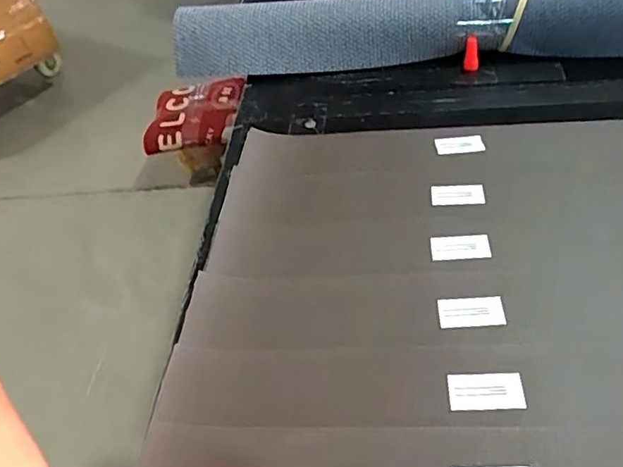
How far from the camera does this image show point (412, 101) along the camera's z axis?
68.1 cm

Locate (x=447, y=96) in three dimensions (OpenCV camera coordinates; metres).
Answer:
(0.168, -0.170, 0.678)

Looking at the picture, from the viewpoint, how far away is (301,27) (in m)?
0.728

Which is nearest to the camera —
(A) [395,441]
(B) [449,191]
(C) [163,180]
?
(A) [395,441]

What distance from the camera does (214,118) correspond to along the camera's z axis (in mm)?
1793

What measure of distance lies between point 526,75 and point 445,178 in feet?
0.782

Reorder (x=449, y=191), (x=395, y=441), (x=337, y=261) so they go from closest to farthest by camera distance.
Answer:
(x=395, y=441) < (x=337, y=261) < (x=449, y=191)

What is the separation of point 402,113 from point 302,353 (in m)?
0.353

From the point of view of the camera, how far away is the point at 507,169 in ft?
1.850

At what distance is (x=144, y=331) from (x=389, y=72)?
1.050 meters

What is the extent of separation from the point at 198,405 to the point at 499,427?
0.204m

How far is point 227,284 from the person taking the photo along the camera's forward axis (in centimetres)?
49.1

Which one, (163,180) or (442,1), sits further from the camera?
(163,180)

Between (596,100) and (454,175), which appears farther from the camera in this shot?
(596,100)

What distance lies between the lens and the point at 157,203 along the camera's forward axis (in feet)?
6.200

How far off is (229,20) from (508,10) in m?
0.367

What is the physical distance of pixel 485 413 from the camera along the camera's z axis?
380mm

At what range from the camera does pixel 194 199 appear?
1799 millimetres

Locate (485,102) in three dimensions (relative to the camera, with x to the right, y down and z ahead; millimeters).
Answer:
(212, -159, 662)

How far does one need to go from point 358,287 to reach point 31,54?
2149mm

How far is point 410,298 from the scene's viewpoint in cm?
45.9

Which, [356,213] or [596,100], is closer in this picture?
[356,213]

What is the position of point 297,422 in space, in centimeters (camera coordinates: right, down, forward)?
(-0.8, 12.6, 39.2)
